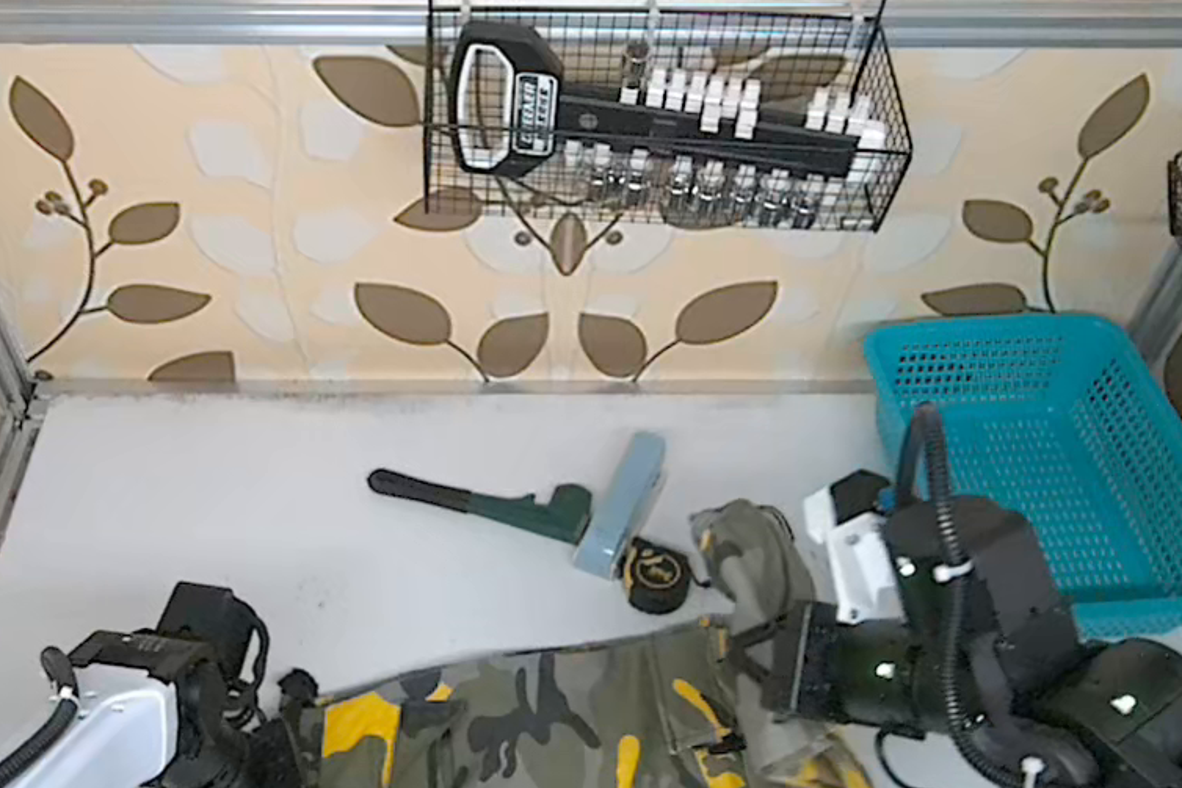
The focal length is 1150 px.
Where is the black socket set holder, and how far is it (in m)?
(511, 110), 0.866 m
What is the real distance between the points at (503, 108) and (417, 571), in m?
0.455
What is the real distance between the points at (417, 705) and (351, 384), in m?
0.445
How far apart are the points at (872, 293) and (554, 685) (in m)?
0.540
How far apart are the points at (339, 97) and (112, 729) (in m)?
0.633
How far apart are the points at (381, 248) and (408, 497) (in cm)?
24.5
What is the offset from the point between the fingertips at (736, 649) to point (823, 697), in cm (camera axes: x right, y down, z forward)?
2.9, 1.5, -9.8
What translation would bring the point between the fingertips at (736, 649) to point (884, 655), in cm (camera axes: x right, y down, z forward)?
5.3, -1.2, -12.7
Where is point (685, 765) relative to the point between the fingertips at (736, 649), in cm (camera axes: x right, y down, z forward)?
0.0, 11.9, 19.6
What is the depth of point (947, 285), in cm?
117.0
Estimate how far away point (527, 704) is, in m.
0.947
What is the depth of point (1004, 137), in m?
1.037
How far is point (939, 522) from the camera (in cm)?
53.3
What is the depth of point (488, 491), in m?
1.132
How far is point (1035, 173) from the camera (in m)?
1.066
